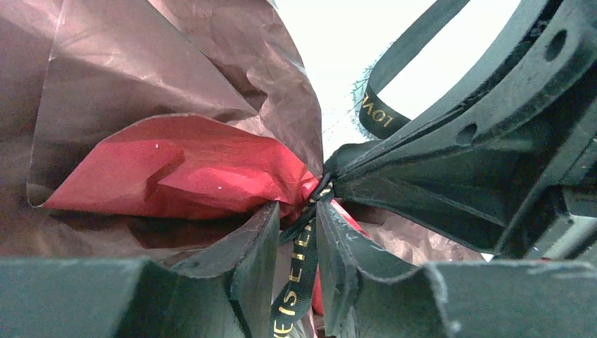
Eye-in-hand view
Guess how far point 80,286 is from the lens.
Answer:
Looks like 1.2 in.
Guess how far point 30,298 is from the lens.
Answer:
Looks like 1.2 in.
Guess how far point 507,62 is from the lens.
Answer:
Looks like 3.7 in.
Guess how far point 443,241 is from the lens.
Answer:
Looks like 8.2 in.
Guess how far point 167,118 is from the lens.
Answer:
Looks like 4.0 in.
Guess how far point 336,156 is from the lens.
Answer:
Looks like 6.6 in.
